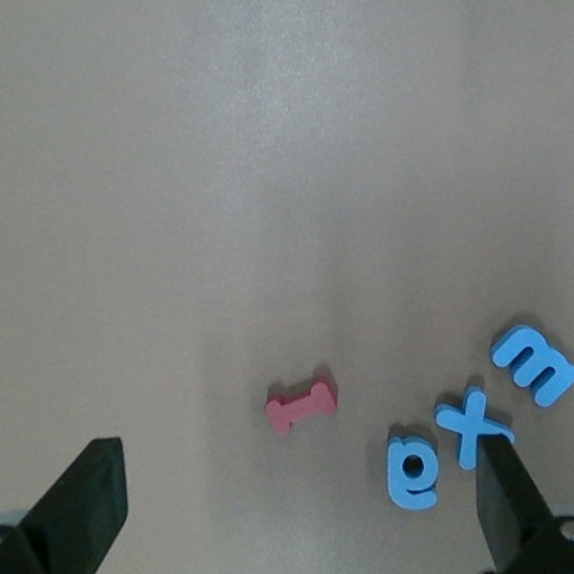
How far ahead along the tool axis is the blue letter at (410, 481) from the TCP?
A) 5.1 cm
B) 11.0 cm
B) 11.0 cm
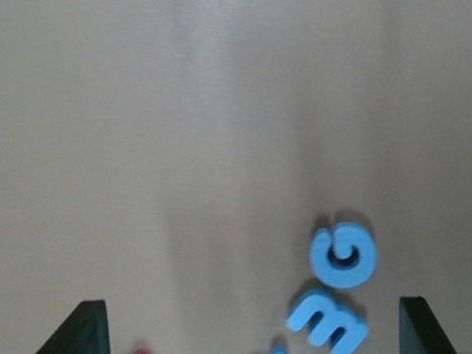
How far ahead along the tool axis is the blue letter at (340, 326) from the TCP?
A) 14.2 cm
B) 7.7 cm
B) 7.7 cm
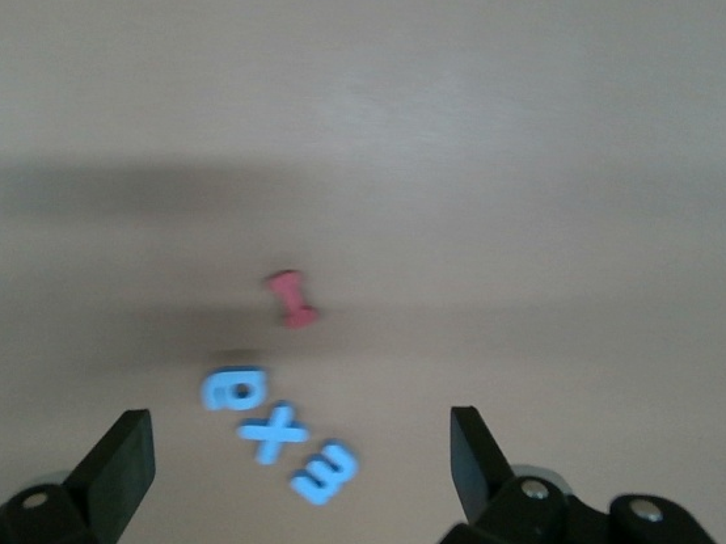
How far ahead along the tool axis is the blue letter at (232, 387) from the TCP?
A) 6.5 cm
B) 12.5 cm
B) 12.5 cm
